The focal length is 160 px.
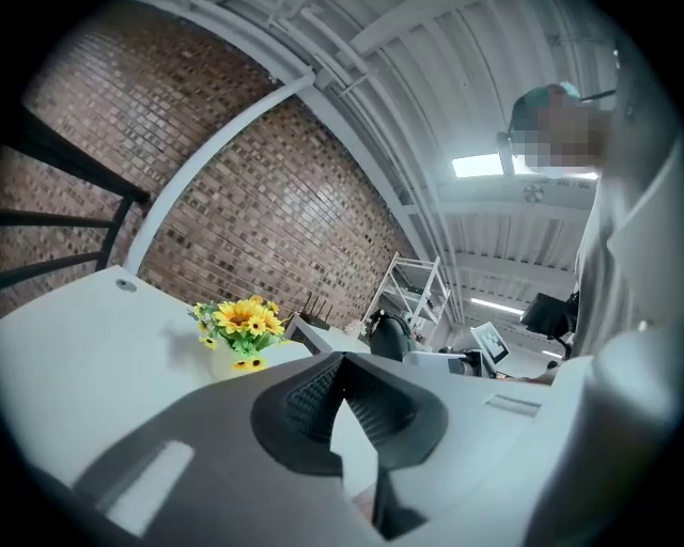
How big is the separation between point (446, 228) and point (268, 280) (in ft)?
7.005

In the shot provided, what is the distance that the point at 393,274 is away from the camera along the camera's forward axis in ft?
7.195

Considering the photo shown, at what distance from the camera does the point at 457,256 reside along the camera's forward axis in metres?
2.663

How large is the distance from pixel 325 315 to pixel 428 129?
2167 millimetres

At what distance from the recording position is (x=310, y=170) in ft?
4.004

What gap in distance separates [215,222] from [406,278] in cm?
246.7

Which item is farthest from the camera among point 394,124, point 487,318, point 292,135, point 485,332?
point 487,318

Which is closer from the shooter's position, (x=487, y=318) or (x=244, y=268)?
(x=244, y=268)

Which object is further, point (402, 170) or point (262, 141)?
point (402, 170)

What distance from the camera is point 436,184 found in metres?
1.750

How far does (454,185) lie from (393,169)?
82.0cm

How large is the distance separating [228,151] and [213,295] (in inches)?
39.55

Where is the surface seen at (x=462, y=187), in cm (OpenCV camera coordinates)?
(145.4, -99.7, 154.7)

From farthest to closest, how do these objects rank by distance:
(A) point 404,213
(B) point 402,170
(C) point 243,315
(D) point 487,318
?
(D) point 487,318
(A) point 404,213
(B) point 402,170
(C) point 243,315

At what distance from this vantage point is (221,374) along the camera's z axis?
0.261 metres

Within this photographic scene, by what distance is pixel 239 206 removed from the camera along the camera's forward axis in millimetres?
960

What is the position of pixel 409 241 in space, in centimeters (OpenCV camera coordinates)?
(105.6, -43.6, 235.7)

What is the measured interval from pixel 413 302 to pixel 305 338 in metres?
1.236

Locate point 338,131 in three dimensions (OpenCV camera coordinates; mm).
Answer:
(-29, -1329, 1268)

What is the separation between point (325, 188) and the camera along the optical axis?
134.2 cm

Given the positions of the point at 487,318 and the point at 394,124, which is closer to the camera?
the point at 394,124

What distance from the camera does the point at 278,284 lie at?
1.244 m

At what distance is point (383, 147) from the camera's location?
66.59 inches
